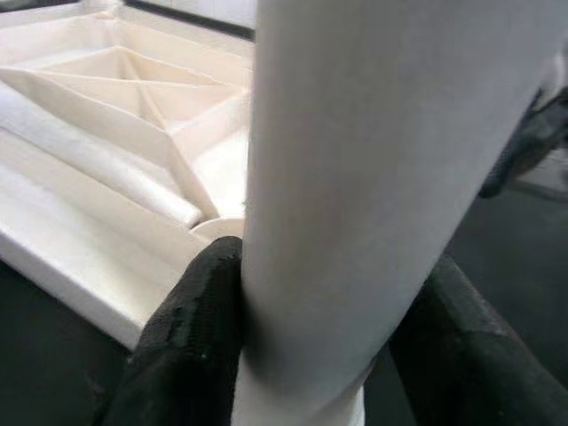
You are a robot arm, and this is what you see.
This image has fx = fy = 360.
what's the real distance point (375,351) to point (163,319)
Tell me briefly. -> Around 42 millimetres, point to point.
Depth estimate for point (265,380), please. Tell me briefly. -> I'd say 79 millimetres.
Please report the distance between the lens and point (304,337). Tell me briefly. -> I'd say 66 millimetres.
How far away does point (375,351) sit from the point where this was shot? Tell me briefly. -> I'd estimate 73 millimetres.
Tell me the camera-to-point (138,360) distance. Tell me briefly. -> Close to 58 millimetres.
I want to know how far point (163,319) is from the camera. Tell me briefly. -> Estimated at 62 millimetres.
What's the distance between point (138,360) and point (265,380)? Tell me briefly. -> 31 millimetres
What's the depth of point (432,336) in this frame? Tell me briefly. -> The camera is 63 millimetres from point (432,336).
